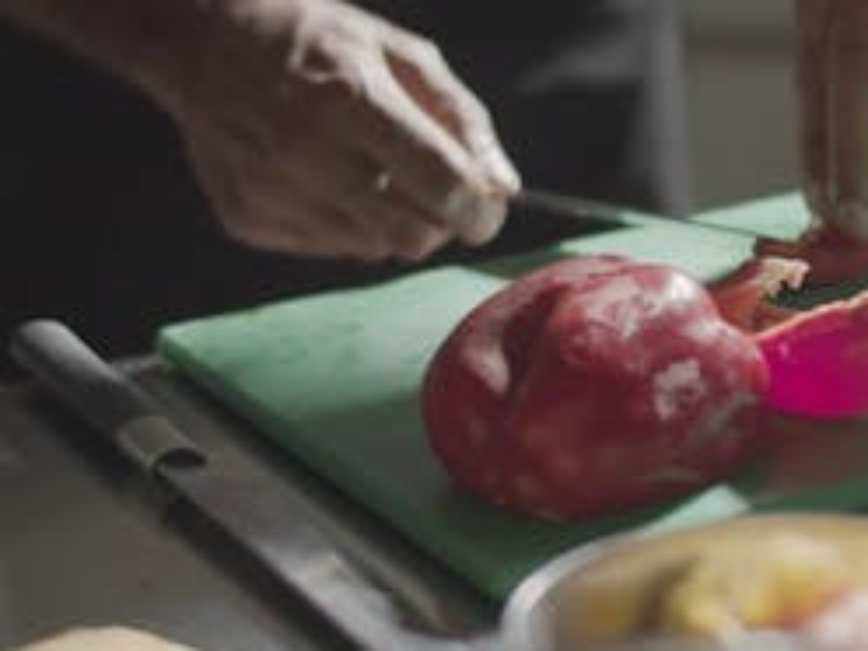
Which has the larger distance to the camera, the metal bowl near (859, 554) or the knife near (617, 215)?
A) the knife
B) the metal bowl
Answer: A) the knife
